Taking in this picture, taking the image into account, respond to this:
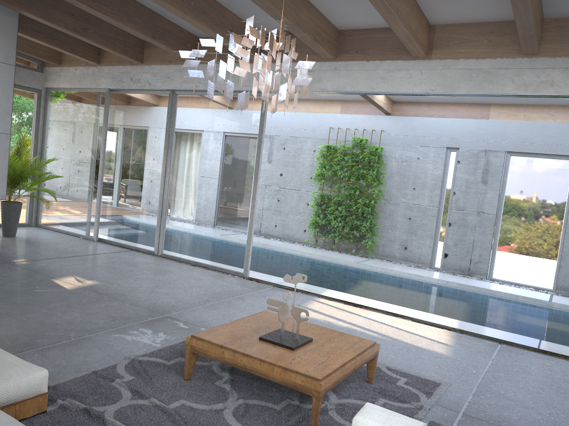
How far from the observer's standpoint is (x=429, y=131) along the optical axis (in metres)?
10.0

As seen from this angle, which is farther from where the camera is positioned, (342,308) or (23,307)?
(342,308)

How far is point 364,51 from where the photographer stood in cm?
617

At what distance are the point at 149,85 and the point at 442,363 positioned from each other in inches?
243

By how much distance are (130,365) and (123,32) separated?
5.81m

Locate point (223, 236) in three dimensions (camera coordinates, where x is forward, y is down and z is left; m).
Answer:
(7.53, 0.35, 0.93)

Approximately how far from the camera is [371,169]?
10439mm

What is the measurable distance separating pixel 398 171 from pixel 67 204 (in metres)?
6.61

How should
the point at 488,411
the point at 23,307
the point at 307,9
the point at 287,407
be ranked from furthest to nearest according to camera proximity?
the point at 307,9 → the point at 23,307 → the point at 488,411 → the point at 287,407

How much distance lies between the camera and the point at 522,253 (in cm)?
922

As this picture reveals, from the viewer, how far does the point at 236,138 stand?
7.39 m

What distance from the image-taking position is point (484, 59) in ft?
17.9

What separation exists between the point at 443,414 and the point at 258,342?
4.69 ft

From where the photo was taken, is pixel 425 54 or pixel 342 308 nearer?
pixel 425 54

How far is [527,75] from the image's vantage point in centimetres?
526

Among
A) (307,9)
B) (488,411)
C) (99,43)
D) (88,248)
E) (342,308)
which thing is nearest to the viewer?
(488,411)

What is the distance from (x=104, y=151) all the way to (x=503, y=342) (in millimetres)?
7026

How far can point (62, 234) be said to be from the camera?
925 cm

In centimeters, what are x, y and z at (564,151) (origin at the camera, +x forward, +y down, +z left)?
(880, -111, -500)

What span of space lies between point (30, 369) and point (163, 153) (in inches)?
222

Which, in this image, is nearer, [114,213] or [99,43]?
[99,43]

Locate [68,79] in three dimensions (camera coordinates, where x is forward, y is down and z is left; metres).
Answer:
(9.18, -2.49, 4.03)

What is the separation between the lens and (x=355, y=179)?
35.2 ft
